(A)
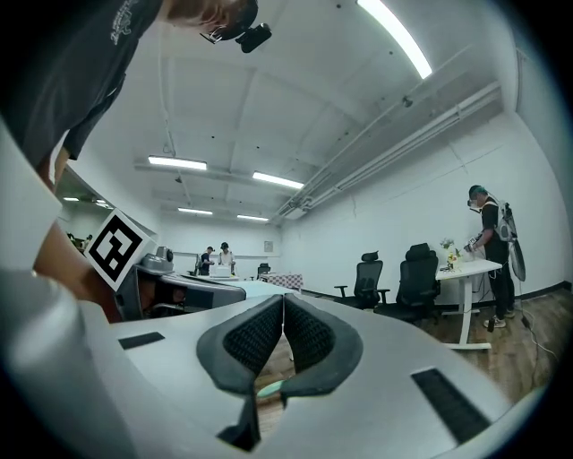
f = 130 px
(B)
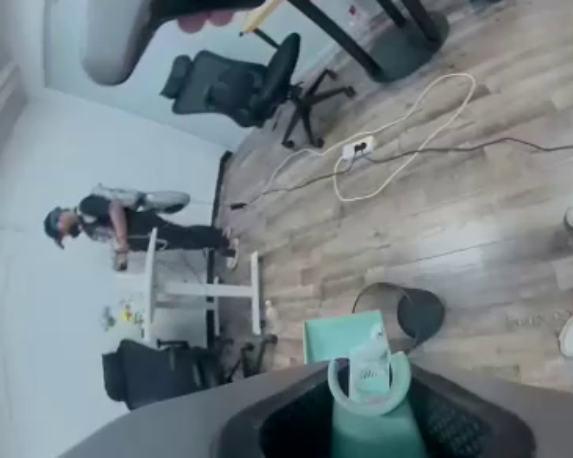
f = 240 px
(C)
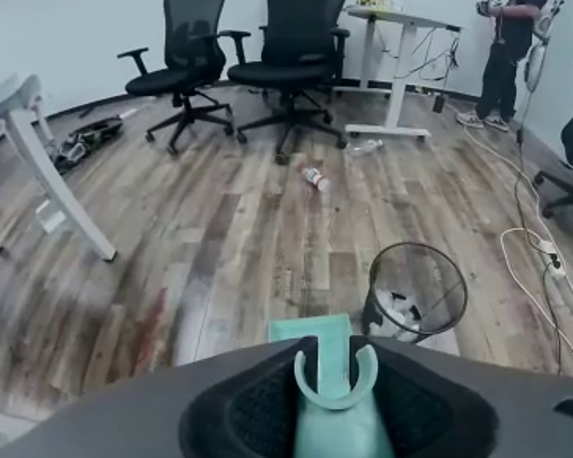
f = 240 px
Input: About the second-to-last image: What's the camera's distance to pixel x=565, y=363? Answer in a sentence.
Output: The distance from the camera to pixel x=565, y=363 comes out to 0.29 meters.
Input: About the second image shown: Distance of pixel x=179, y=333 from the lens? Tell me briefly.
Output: Along the camera's viewing axis, pixel x=179, y=333 is 2.34 meters out.
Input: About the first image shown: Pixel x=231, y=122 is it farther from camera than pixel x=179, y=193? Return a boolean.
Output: False
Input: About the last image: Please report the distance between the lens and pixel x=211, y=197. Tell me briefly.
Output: The z-distance from the camera to pixel x=211, y=197 is 1.11 meters.
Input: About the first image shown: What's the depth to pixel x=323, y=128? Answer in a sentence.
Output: From where the picture was taken, pixel x=323, y=128 is about 2.45 meters away.
